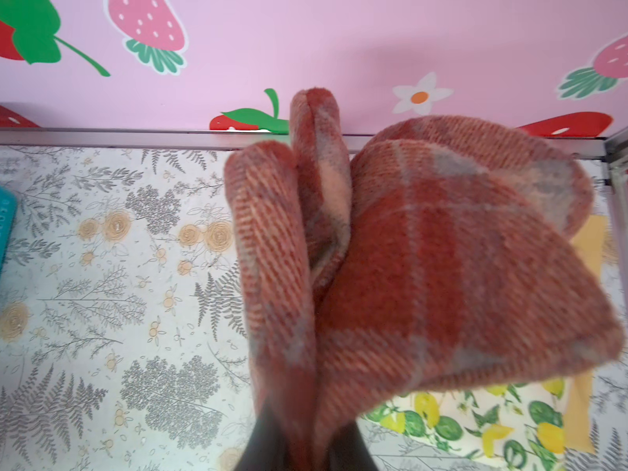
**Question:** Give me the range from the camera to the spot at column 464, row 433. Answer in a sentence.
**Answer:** In camera coordinates, the spot at column 464, row 433 has a depth of 24.1 cm.

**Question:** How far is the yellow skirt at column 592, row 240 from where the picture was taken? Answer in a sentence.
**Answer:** The z-distance from the camera to the yellow skirt at column 592, row 240 is 30.3 cm.

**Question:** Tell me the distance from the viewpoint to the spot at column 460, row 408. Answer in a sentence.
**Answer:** The camera is separated from the spot at column 460, row 408 by 24.6 cm.

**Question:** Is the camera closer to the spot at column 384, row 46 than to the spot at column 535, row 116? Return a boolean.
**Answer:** true

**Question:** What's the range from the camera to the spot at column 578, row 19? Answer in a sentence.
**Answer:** The scene depth at the spot at column 578, row 19 is 21.3 cm.

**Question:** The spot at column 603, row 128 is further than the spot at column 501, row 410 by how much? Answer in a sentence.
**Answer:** Compared with the spot at column 501, row 410, the spot at column 603, row 128 is farther from the lens by 8.9 cm.

